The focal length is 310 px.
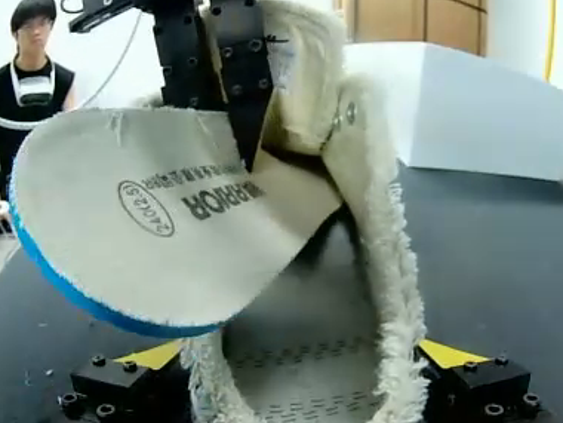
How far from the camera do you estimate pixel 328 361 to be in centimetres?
10.5

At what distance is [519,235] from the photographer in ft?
0.685

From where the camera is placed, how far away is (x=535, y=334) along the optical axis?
11.8cm

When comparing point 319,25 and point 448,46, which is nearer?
point 319,25

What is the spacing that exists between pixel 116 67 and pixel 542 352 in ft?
5.722

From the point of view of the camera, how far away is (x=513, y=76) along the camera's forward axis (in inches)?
10.82

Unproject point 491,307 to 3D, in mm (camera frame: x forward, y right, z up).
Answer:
(141, 116, -52)

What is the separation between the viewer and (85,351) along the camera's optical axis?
0.115 meters

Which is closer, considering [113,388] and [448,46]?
[113,388]

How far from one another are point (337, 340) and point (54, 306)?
0.153 metres

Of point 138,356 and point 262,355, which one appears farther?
point 262,355

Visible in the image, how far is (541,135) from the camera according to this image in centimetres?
31.1

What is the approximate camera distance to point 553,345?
0.109 meters

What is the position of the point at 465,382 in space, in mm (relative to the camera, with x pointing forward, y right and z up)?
(60, 46, -42)

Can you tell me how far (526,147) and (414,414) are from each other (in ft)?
1.357

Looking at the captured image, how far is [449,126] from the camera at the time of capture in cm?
31.0

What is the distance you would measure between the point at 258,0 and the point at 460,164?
12.36 inches

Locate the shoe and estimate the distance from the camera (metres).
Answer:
(340, 401), 0.088 metres
